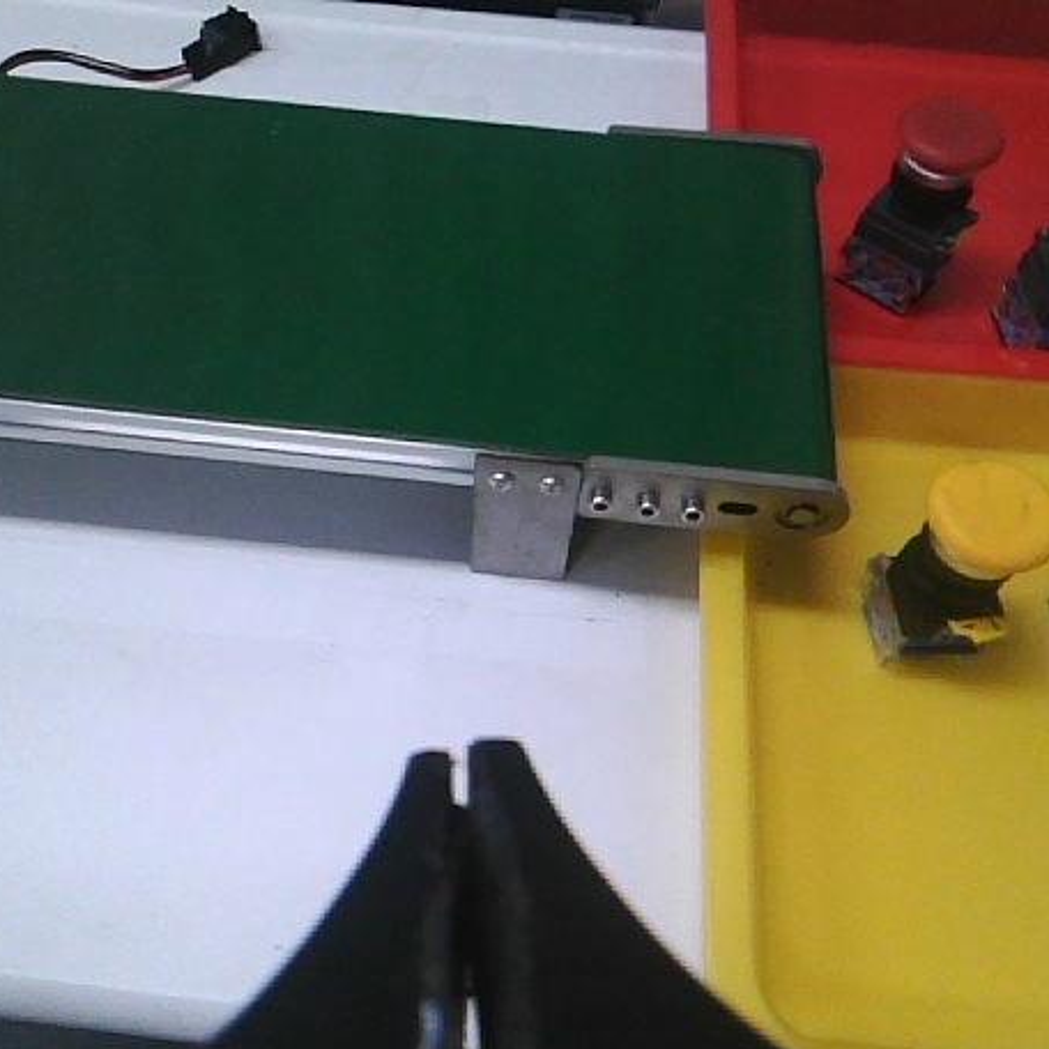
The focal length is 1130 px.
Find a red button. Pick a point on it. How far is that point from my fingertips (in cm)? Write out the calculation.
Where the fingertips would meet: pixel (484, 836), depth ≈ 11.7 cm
Red button: pixel (951, 136), depth ≈ 41.1 cm
Ahead = object depth − fingertip depth = 41.1 − 11.7 = 29.4 cm
Right of the fingertips ≈ 17.5 cm
Down from the fingertips ≈ -17.2 cm
Straight-line distance = √(ahead² + right² + down²) = √(29.4² + 17.5² + (-17.2)²) = 38.3 cm
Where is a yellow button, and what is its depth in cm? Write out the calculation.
Pixel: (992, 516)
Opposite edges: (980, 461), (1008, 573)
Apparent size = √((1008 − 980)² + (573 − 461)²) = 115 px
Real size ≈ 3.4 cm
Distance from the camera = focal length × real size / apparent size = 1130 × 3.4 / 115 = 33.4 cm
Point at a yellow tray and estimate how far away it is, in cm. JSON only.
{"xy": [955, 840], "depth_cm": 35.2}
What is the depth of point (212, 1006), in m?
0.326
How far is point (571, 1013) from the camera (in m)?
0.068
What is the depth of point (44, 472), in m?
0.425
